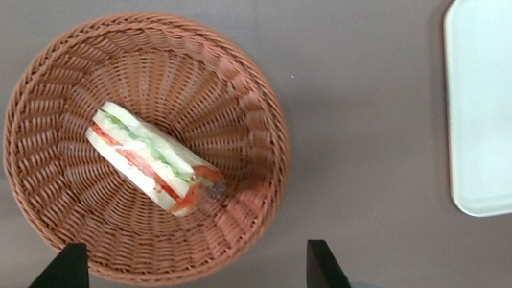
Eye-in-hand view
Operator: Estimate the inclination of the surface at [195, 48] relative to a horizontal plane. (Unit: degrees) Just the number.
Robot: 66
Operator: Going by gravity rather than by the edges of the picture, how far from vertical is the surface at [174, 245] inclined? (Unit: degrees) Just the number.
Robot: 30
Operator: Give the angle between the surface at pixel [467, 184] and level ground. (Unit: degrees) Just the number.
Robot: 4
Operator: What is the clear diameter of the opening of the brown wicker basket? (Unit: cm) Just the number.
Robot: 28
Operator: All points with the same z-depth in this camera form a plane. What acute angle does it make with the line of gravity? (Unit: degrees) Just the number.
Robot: 74
